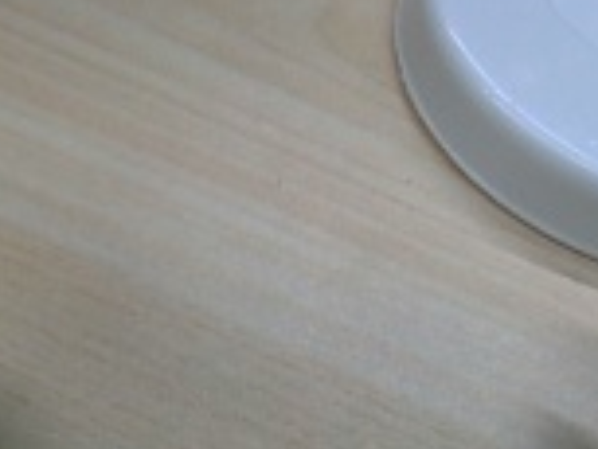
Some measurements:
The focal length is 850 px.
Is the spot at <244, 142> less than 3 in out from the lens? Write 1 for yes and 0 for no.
0
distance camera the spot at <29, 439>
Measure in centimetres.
9.8 cm
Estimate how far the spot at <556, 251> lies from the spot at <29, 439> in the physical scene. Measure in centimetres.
7.4 cm
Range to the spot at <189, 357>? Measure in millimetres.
107 mm
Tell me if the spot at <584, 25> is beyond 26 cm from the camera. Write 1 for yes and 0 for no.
0
